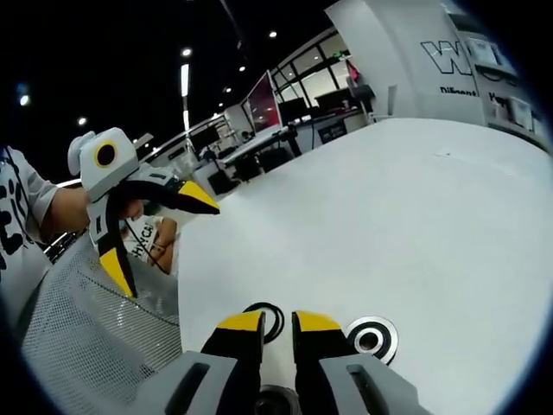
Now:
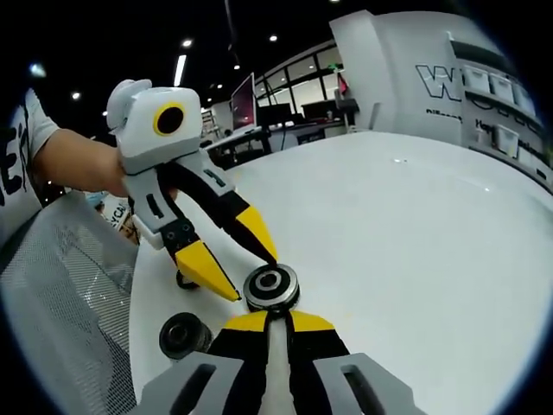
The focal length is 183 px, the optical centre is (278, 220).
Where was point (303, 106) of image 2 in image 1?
[317, 99]
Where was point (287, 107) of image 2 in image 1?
[301, 102]
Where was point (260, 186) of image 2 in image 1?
[306, 196]
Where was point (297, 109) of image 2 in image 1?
[311, 102]
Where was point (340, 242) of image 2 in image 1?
[421, 268]
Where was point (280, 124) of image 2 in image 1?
[297, 120]
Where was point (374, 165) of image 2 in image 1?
[420, 161]
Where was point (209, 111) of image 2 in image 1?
[222, 115]
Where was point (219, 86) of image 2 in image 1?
[228, 89]
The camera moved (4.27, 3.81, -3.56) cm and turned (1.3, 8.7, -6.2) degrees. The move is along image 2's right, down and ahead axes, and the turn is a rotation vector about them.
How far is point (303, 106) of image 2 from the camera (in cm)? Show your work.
In image 1: (317, 99)
Lens distortion: too large to triangulate
Depth by eye ≈ 280.3 cm
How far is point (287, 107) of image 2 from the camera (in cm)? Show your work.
In image 1: (301, 102)
Lens distortion: too large to triangulate
Depth by eye ≈ 221.4 cm
